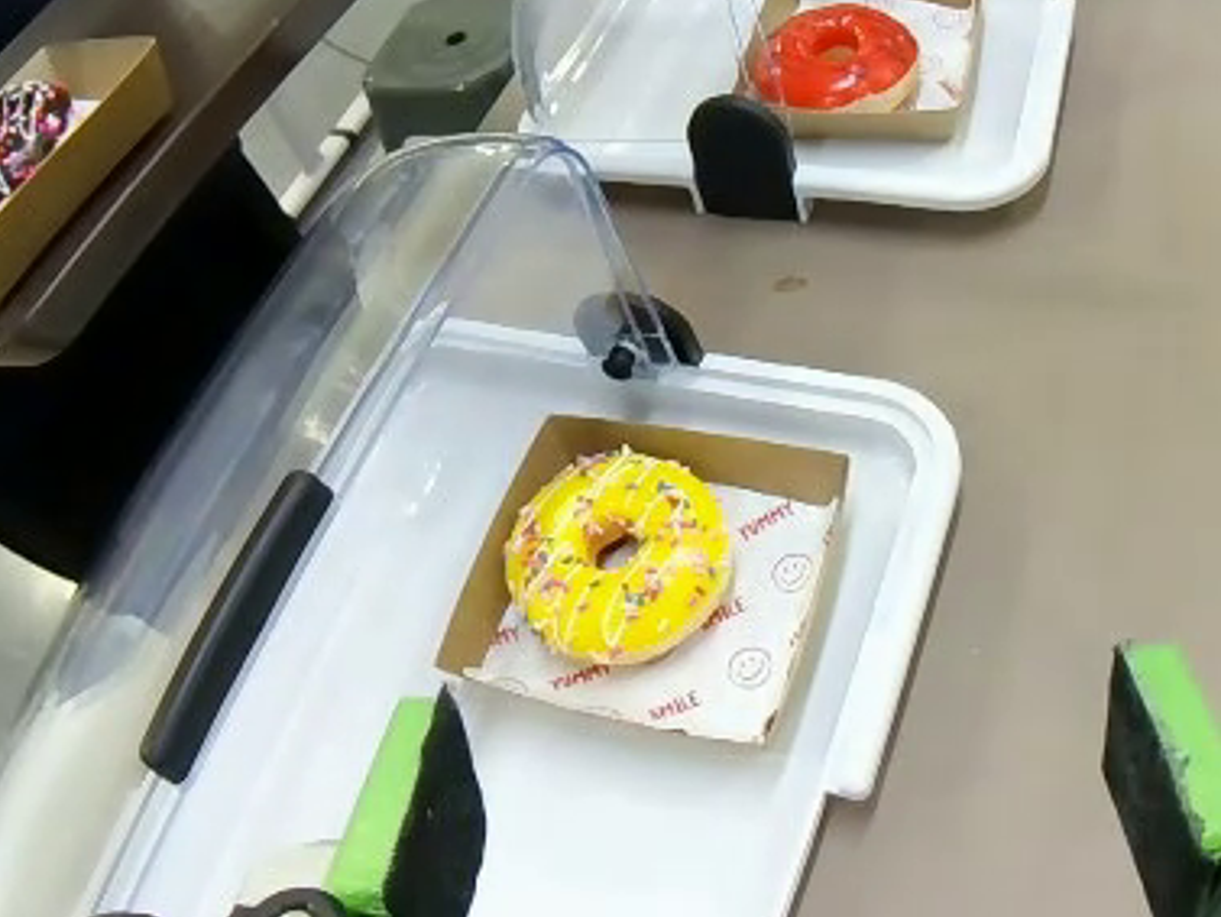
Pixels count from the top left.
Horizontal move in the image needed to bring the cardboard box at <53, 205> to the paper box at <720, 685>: right.
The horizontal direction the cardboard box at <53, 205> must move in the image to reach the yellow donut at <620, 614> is right.
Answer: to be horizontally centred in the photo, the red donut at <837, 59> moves left.
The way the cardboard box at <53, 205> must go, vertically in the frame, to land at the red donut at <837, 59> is up.
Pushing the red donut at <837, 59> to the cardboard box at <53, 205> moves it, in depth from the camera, closer
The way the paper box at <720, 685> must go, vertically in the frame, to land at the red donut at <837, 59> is up.
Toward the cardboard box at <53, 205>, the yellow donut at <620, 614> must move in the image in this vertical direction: up.
